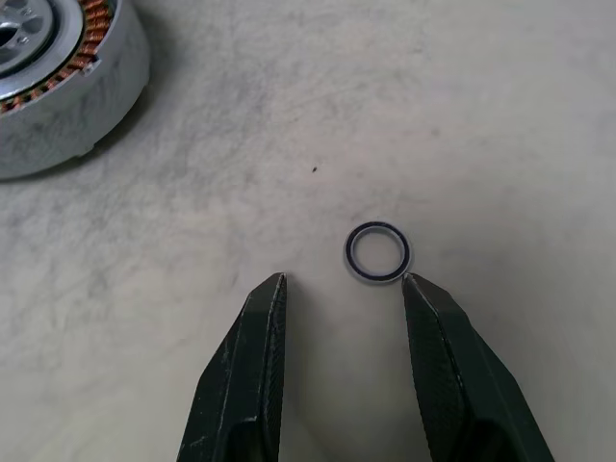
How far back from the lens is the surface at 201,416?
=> 62 millimetres.
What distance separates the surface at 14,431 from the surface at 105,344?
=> 29 millimetres.
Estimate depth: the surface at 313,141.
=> 134 millimetres.
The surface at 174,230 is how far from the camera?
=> 120 millimetres.
